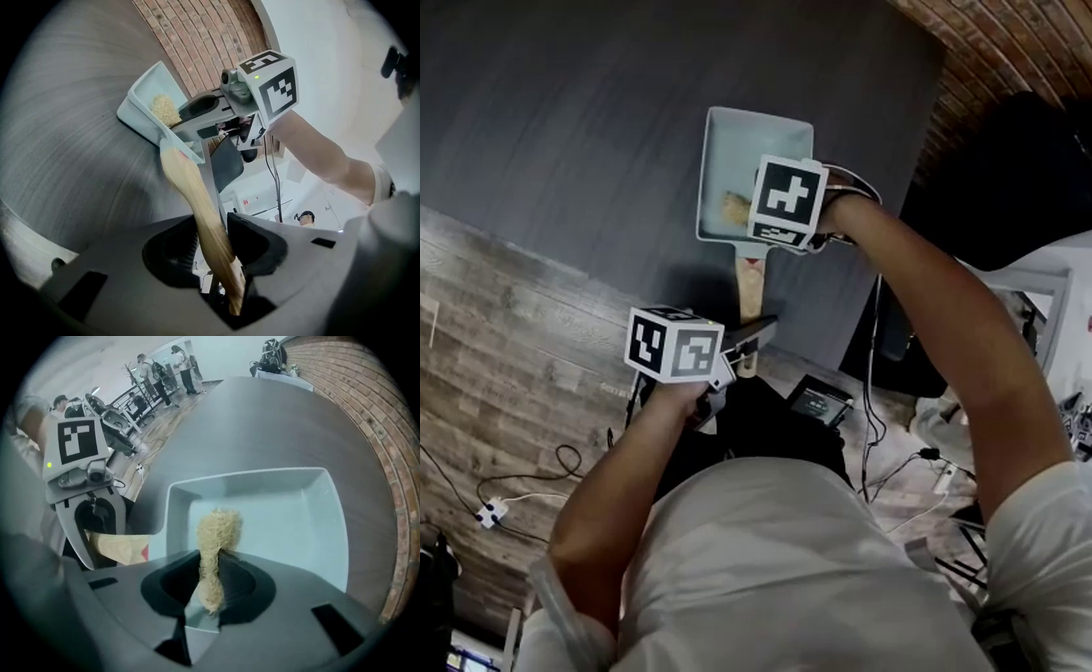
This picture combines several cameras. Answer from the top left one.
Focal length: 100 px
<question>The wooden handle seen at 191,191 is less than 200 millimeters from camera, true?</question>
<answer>yes</answer>
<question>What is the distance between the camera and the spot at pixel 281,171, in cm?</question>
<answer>around 102.6 centimeters</answer>
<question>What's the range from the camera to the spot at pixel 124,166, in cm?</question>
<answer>around 7.0 centimeters</answer>
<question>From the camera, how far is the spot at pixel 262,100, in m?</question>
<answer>around 0.086 meters</answer>
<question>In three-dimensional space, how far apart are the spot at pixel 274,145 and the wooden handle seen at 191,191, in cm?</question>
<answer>around 121.1 centimeters</answer>
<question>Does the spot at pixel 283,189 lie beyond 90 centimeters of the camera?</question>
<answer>yes</answer>
